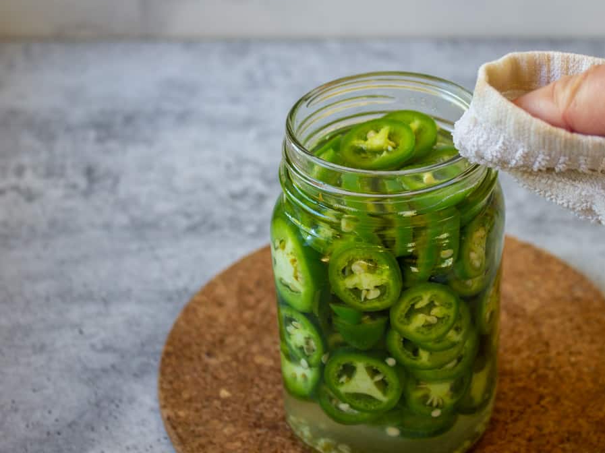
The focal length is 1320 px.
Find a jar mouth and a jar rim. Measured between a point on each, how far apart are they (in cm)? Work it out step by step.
Jar mouth: at (339, 102), depth: about 48.4 cm
Jar rim: at (369, 79), depth: about 48.6 cm
Difference in the image plane: about 1.4 cm
Depth difference = 48.6 - 48.4 = 0.2 cm
Distance = sqrt(difference in the image plane^2 + depth difference^2) = sqrt(1.4^2 + 0.2^2) = 1.4 cm
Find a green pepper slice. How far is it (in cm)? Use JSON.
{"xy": [295, 267], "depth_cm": 44.5}
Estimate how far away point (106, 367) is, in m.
0.511
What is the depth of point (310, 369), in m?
0.458
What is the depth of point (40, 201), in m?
0.610
